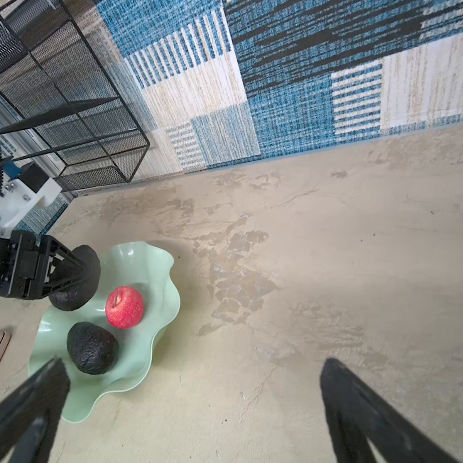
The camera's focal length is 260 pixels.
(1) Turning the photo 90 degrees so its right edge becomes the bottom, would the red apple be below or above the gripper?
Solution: above
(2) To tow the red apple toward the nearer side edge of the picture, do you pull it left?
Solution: yes
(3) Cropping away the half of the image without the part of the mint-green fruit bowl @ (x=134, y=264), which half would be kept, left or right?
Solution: left
